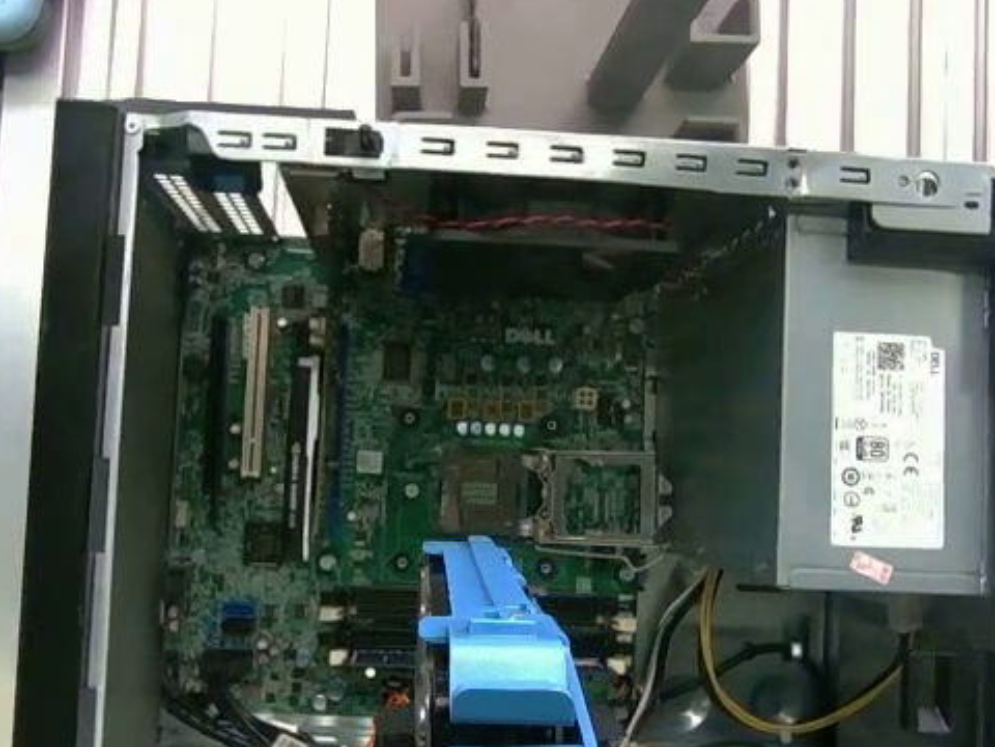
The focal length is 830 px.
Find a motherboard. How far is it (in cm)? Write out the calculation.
Position in the image: (374, 407)
Edges: (177, 460), (657, 491)
Apparent span = √((657 - 177)² + (491 - 460)²) = 481 px
True span ≈ 24.6 cm
Depth = focal length · true span / apparent span = 830 · 24.6 / 481 = 42.4 cm
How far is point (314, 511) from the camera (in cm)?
35.5
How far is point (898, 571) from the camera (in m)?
0.295
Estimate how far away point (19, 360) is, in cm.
44.1
